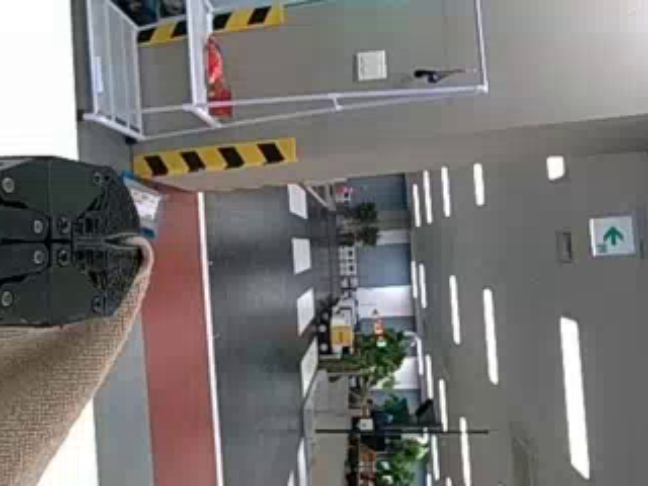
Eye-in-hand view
Comparing the spot at [227, 430] with the spot at [525, 150], the nearer to the camera is the spot at [525, 150].
Relative to the camera, the spot at [632, 177] sits at a depth of 2.78 metres.
The spot at [574, 357] sits 3.68 metres from the camera.
The depth of the spot at [511, 235] is 5.12 metres.
From the look of it, the spot at [292, 424] is 5.59 metres from the camera.
